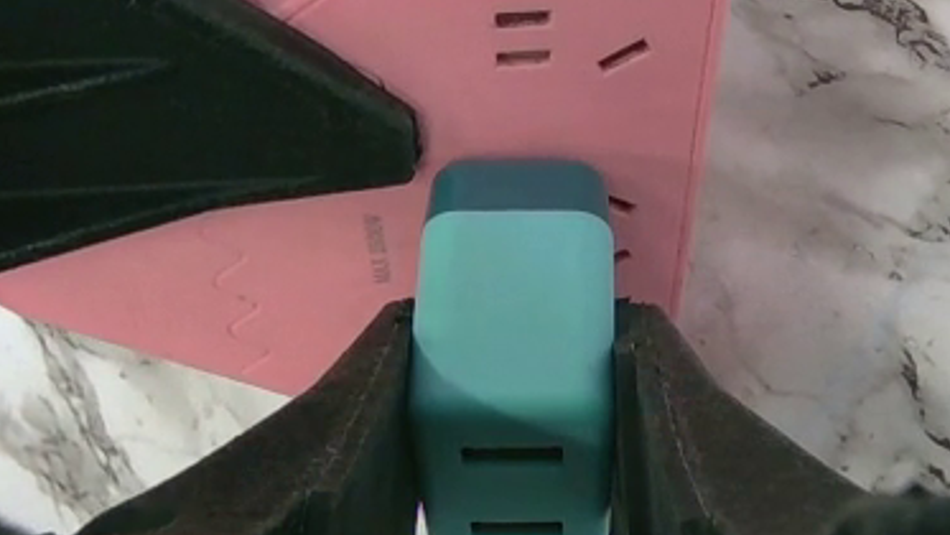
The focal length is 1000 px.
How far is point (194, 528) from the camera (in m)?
0.07
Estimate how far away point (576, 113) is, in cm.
14.5
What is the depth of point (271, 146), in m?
0.13
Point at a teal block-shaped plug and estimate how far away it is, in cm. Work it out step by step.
Pixel: (513, 294)
Endpoints: (413, 361), (612, 361)
Apparent size = 612 - 413 = 199 px
Real size ~ 2.4 cm
Distance from the camera = focal length * real size / apparent size = 1000 * 2.4 / 199 = 12.1 cm
